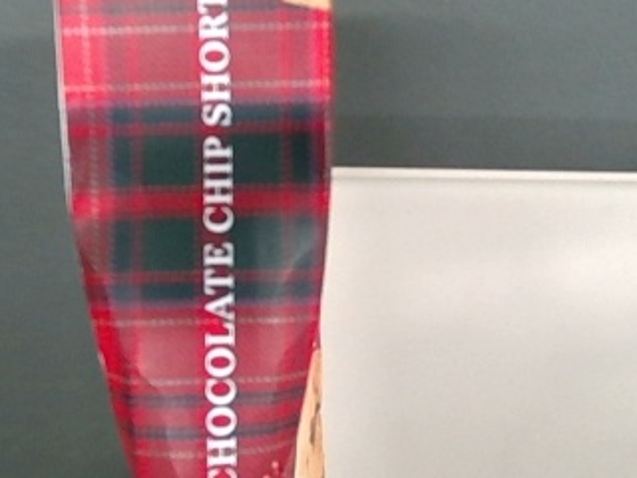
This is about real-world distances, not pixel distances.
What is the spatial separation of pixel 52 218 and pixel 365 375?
0.464ft

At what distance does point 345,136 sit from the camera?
11.98 inches

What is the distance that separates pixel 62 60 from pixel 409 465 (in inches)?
10.80

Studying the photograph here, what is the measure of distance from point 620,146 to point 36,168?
233mm

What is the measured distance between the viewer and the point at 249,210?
10.3 centimetres

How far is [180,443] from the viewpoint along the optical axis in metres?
0.106

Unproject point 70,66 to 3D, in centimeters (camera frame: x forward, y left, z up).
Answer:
(9.9, 3.2, 2.2)

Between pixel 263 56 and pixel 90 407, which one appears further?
pixel 90 407

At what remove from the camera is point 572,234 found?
32.3 cm

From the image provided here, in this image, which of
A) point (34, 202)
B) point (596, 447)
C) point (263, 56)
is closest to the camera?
point (263, 56)

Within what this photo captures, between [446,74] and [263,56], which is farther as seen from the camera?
[446,74]

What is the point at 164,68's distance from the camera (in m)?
0.100

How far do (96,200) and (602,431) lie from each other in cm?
30.4

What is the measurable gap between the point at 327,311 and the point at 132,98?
0.726 feet

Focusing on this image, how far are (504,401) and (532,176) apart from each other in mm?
98

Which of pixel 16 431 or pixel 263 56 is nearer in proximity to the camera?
pixel 263 56

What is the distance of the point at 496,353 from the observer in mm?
330

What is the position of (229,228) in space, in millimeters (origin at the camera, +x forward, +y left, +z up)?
(103, 12, 1)

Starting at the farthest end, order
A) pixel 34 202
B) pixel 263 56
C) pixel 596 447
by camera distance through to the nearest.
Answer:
pixel 596 447, pixel 34 202, pixel 263 56

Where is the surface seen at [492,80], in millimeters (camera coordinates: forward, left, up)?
(307, -68, 62)

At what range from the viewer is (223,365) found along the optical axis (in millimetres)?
105

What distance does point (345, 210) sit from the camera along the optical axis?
308 millimetres

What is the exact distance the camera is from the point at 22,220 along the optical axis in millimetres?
294
